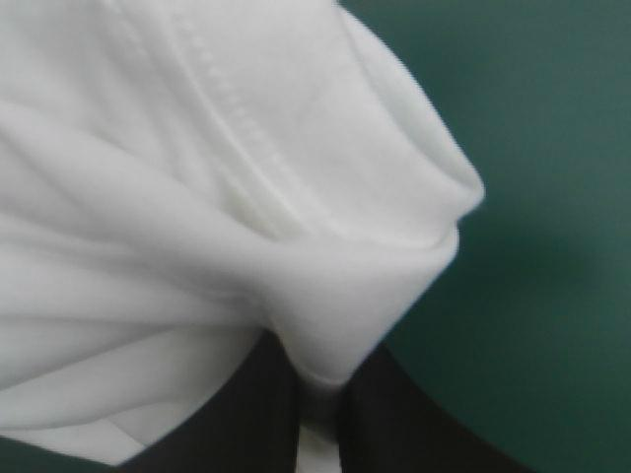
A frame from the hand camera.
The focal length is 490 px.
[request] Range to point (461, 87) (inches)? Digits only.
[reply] 4.3
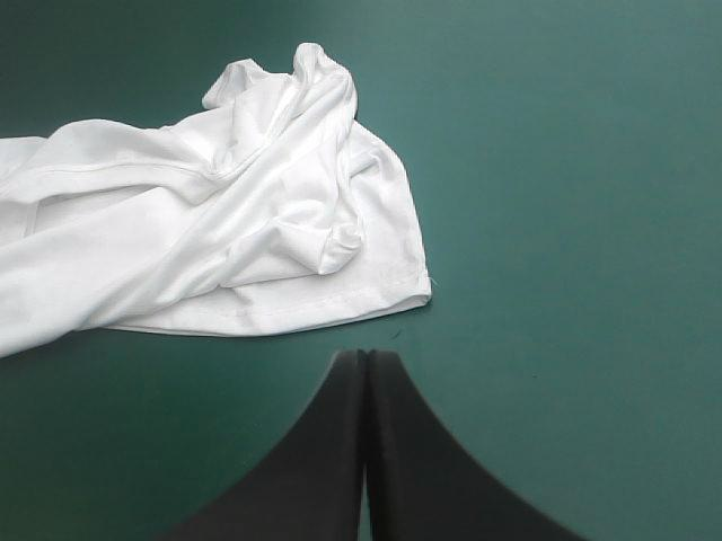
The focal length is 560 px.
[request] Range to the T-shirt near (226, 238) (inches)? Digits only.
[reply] 15.6
